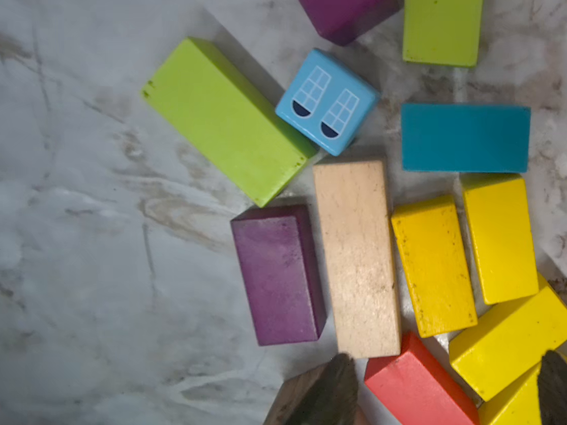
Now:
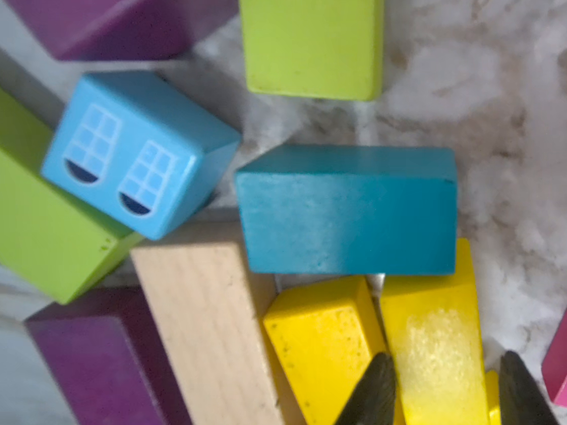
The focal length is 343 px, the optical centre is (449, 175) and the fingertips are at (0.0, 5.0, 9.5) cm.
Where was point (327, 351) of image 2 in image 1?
[432, 241]
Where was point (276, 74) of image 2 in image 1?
[421, 50]
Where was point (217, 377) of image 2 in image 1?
[355, 264]
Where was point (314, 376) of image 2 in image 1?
[421, 262]
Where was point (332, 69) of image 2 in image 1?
[455, 47]
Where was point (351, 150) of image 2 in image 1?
[451, 103]
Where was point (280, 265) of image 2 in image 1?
[420, 166]
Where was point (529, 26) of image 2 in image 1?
[564, 25]
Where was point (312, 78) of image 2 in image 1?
[442, 52]
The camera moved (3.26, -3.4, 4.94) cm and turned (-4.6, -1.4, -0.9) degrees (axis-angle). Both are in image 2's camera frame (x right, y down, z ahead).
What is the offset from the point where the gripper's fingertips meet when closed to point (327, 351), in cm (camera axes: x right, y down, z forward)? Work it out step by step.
Same point in image 1: (432, 241)
Lens distortion: small
With the camera's turn undone = (432, 241) rotated by (4.6, 1.4, 0.9) degrees = (440, 213)
Disparity in y = 213 - 351 = -138 px
Pixels from centre = 213 - 175 = 38 px
Depth = (focal length * move down - pixels from centre * move ahead) / disparity = (343 * (-3.4) - 38 * 4.94) / (-138) = (-1166.2 - 187.72) / (-138) = -1353.92 / (-138) = 9.8 cm
Right of the camera: about -3.5 cm
Down from the camera: about 4.7 cm
From the fingertips = (right, down, depth) - fingertips = (-3.5, 4.7, 9.8) - (0.0, 5.0, 9.5) = (-3.5, -0.3, 0.3) cm
Is that point where the fingertips would close? maybe
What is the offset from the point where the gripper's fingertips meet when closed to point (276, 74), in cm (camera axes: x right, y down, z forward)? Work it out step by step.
Same point in image 1: (421, 50)
Lens distortion: small
With the camera's turn undone = (421, 50) rotated by (4.6, 1.4, 0.9) degrees = (431, 18)
Disparity in x = 431 - 276 = 155 px
Pixels from centre = 431 - 449 = -18 px
Depth = (focal length * move right - pixels from centre * move ahead) / disparity = (343 * 3.26 - (-18) * 4.94) / 155 = (1118.18 - (-88.92)) / 155 = 1207.1 / 155 = 7.8 cm
Right of the camera = (x - centre x) * depth / focal length = (276 - 449) * 7.8 / 343 = -3.9 cm
Down from the camera = (y - centre y) * depth / focal length = (74 - 175) * 7.8 / 343 = -2.3 cm
From the fingertips = (right, down, depth) - fingertips = (-3.9, -2.3, 7.8) - (0.0, 5.0, 9.5) = (-3.9, -7.3, -1.7) cm
Is that point where the fingertips would close? no
